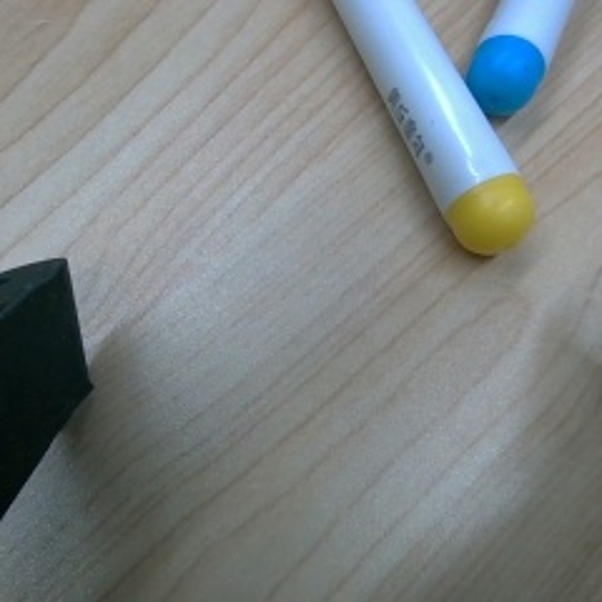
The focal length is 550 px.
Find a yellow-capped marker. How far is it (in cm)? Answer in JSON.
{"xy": [460, 154], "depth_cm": 9.7}
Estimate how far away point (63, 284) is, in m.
0.075
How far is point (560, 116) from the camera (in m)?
0.117
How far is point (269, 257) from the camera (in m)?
0.104
